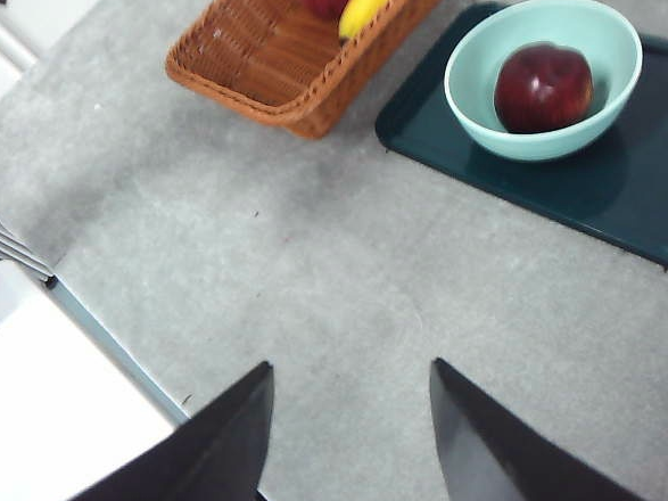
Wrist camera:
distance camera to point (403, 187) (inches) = 15.7
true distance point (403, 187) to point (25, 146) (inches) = 19.1
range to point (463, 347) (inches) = 12.7
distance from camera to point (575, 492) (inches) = 2.7
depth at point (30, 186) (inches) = 23.0
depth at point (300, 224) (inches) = 16.4
